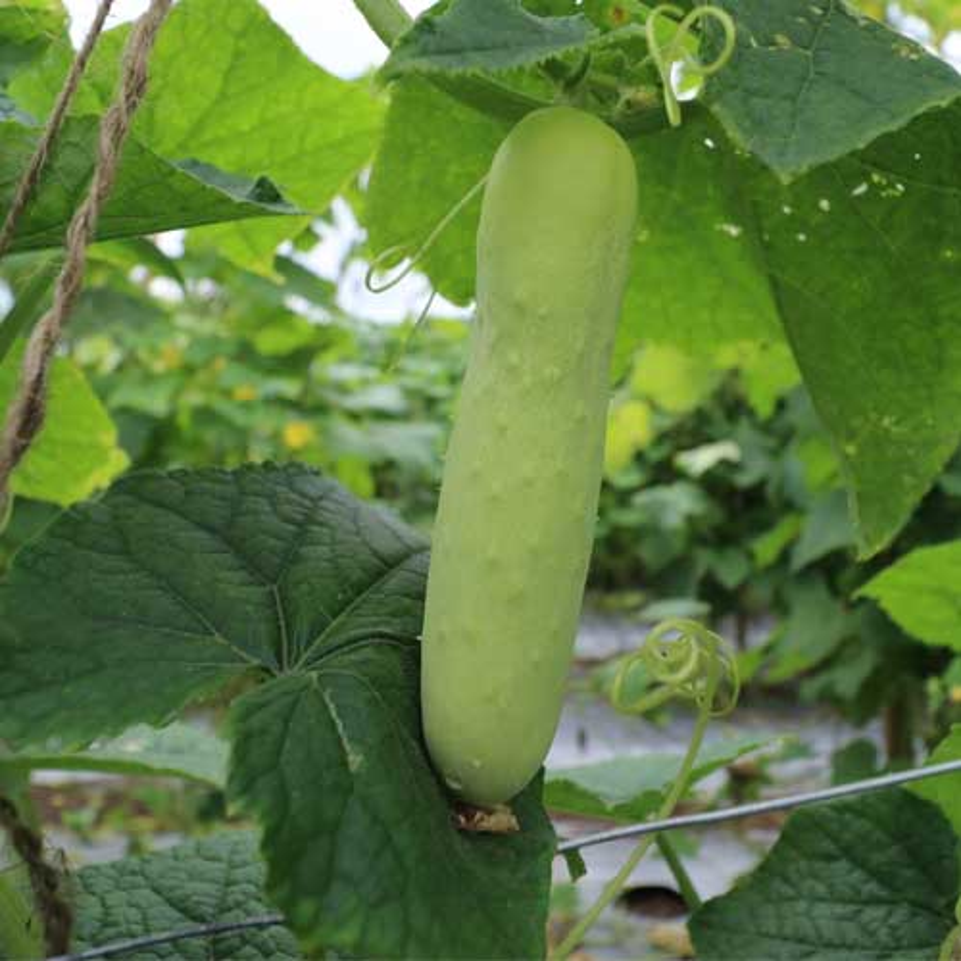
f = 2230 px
How much distance separates the camera from the cucumber at pixel (525, 454) (cm)? Round it. Digits only. 57
How much distance separates the camera from the plant stem at pixel (679, 871) (cm)? Round it. Digits only. 78
How much distance separates the camera from the vine tendril at pixel (421, 248) (cm)? Round it. Digits only. 64
How much distance separates the camera from the curled tendril at pixel (683, 669) (cm)? Round it. Digits only. 66
How much distance separates the camera from the surface at (790, 206) (cm)? Round it. Digits only. 71
How much distance separates the camera from the surface at (27, 393) (cm)? Round it. Digits only. 52
What's the length of the vector from the surface at (790, 206) to the vine tendril at pixel (421, 248) (cm)? Round it. Digits only. 13
Under 40 cm from the camera, the surface at (612, 275)? True or false? False
